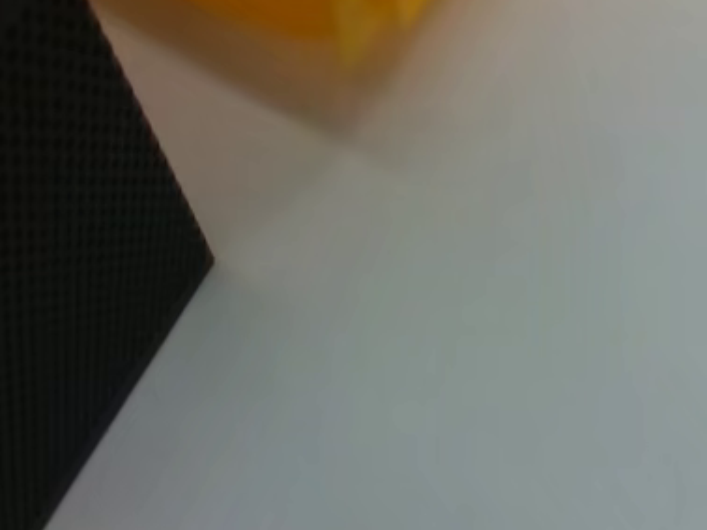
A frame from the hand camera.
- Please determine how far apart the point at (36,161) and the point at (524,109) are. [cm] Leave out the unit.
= 12
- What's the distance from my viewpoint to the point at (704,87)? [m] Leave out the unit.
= 0.25
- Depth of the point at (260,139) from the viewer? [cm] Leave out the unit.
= 25
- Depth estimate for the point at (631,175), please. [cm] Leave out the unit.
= 24
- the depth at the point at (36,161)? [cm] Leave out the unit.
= 16
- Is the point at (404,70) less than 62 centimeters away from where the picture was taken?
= yes
